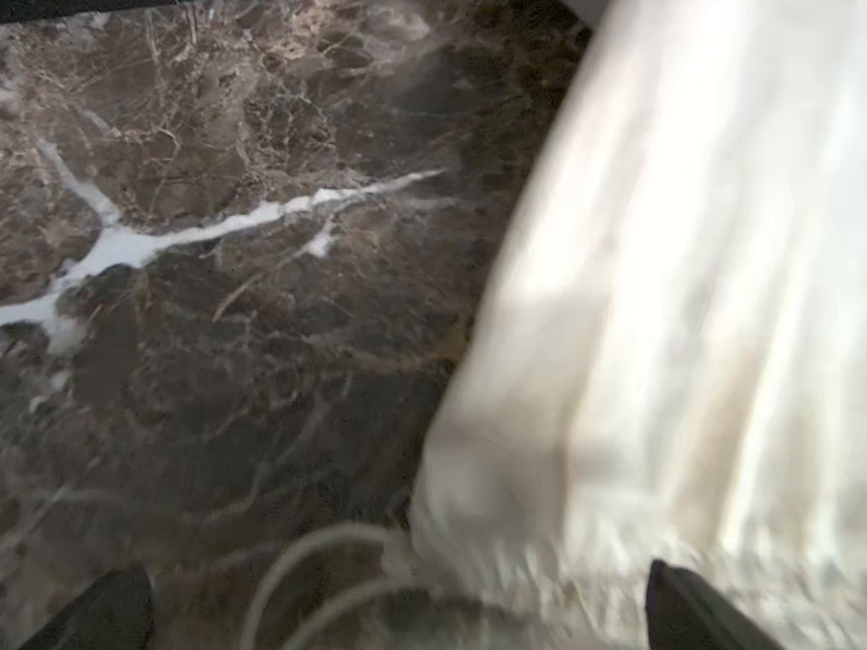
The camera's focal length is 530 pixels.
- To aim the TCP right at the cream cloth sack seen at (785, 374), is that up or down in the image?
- Up
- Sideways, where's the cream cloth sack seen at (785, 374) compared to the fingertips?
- Right 8.5 cm
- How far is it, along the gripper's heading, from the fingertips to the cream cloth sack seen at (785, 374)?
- 3.3 cm
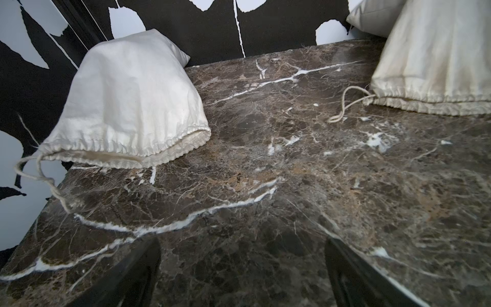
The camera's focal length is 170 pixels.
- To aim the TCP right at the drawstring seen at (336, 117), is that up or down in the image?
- Up
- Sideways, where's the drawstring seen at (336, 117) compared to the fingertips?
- Right 12.5 cm
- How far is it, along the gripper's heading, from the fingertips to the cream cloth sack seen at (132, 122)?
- 14.5 cm
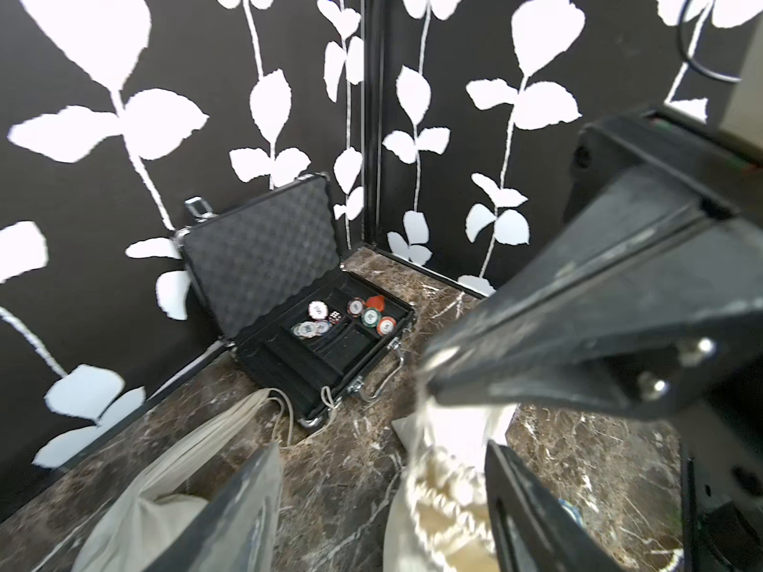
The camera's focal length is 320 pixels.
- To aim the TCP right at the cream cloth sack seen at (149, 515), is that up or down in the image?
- Down
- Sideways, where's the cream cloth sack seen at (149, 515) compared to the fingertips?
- Left 21.8 cm
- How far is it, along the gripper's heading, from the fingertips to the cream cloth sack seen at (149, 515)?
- 11.2 cm
